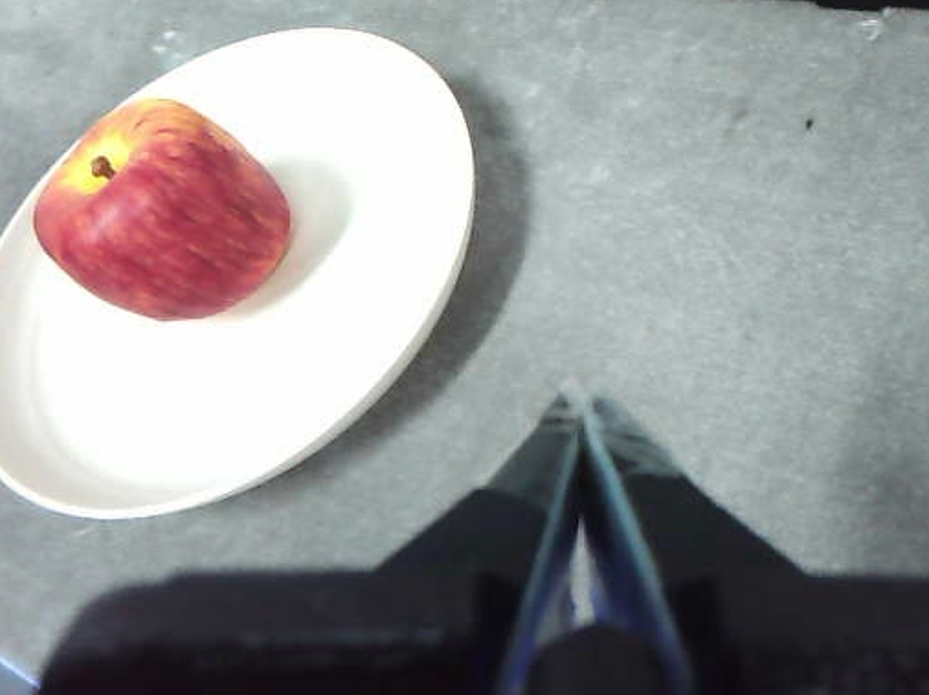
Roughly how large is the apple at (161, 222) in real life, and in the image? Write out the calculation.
Physical size ≈ 6.6 cm
Endpoints: (101, 296), (231, 137)
Size in pixels = sqrt((231 - 101)^2 + (296 - 137)^2) = 205 px
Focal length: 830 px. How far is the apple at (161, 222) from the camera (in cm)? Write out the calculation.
Distance from the camera = focal length * physical size / size in pixels = 830 * 6.6 / 205 = 26.7 cm
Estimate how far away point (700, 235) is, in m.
0.274
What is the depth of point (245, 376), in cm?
28.9
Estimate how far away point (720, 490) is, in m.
0.230
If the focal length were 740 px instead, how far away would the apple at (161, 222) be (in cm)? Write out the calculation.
Distance from the camera = focal length * physical size / size in pixels = 740 * 6.6 / 205 = 23.8 cm
